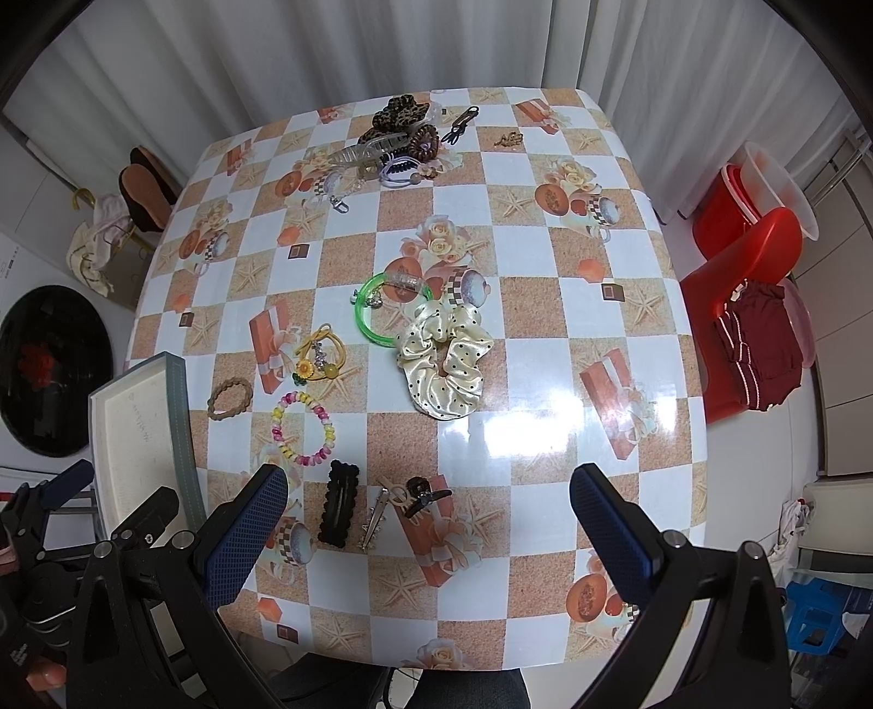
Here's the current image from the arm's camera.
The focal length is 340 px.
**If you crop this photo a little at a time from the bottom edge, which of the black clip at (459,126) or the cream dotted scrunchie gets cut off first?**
the cream dotted scrunchie

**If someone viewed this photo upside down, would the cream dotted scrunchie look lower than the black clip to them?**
no

